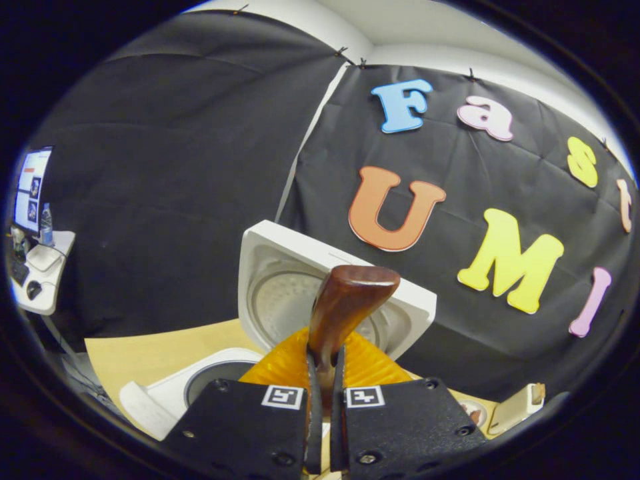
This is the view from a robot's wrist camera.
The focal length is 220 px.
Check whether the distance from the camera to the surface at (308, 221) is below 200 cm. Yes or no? Yes
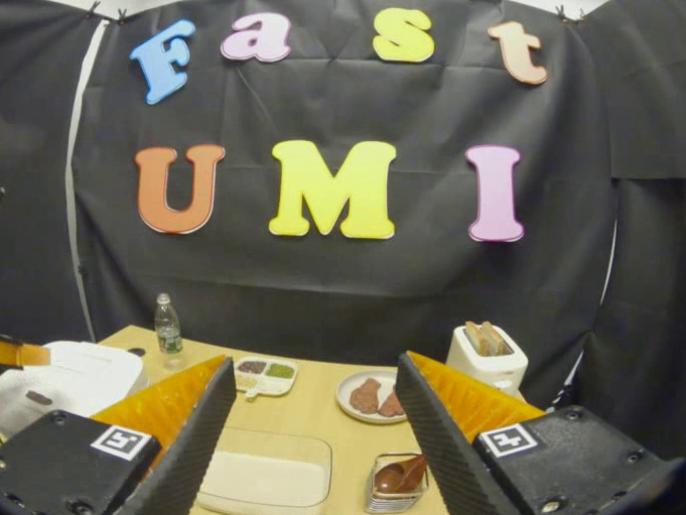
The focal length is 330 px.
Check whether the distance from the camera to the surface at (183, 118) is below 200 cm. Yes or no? Yes
